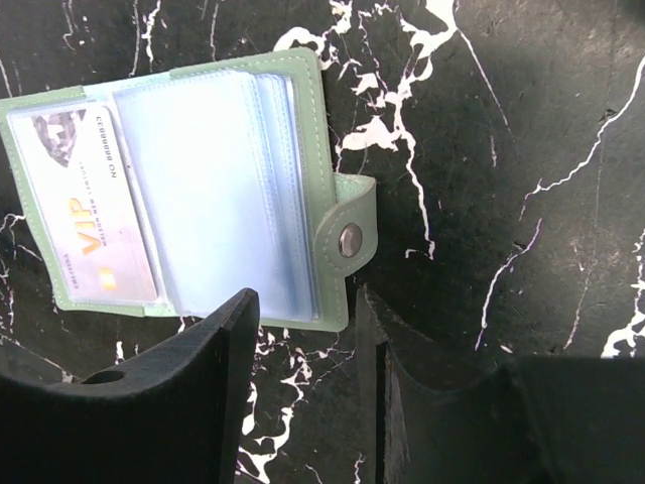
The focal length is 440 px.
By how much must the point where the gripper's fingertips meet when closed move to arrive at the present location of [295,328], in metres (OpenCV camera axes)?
(-0.005, 0.017, 0.036)

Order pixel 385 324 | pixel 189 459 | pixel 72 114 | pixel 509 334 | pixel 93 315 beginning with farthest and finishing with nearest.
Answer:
pixel 93 315 → pixel 72 114 → pixel 509 334 → pixel 385 324 → pixel 189 459

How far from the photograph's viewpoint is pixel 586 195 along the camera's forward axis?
13.1cm

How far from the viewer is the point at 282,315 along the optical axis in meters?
0.175

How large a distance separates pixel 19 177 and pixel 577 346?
9.65 inches

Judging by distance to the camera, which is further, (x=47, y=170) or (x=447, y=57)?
(x=47, y=170)

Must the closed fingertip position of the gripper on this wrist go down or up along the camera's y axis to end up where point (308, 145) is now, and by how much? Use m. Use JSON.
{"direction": "up", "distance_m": 0.052}

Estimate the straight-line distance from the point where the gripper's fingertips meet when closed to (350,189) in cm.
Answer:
4.1

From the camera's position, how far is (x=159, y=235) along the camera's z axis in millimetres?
182

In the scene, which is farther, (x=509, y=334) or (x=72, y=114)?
(x=72, y=114)

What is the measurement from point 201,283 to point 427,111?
0.366 feet

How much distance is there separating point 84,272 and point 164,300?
0.045m

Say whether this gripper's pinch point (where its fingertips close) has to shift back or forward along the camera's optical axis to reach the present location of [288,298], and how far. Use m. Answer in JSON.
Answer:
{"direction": "forward", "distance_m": 0.022}

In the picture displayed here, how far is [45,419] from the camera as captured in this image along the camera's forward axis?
0.132 ft

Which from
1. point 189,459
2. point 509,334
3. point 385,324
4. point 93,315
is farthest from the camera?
point 93,315

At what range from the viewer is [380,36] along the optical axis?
136mm

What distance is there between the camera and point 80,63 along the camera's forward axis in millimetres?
179

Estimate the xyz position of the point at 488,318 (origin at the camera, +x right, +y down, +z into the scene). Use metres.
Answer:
(0.059, 0.027, 0.155)

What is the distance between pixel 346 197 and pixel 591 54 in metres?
0.082

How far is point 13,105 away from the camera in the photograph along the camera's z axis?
0.190 metres

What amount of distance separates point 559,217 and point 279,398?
0.143 m

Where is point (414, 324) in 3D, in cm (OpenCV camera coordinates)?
(3.5, 3.1, 16.6)

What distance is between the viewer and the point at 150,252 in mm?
190

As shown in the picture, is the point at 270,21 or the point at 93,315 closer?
the point at 270,21

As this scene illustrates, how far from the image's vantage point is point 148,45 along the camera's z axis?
165 millimetres

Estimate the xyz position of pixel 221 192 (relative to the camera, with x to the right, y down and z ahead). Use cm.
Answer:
(-3.8, -1.9, 16.4)

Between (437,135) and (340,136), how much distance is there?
0.033 m
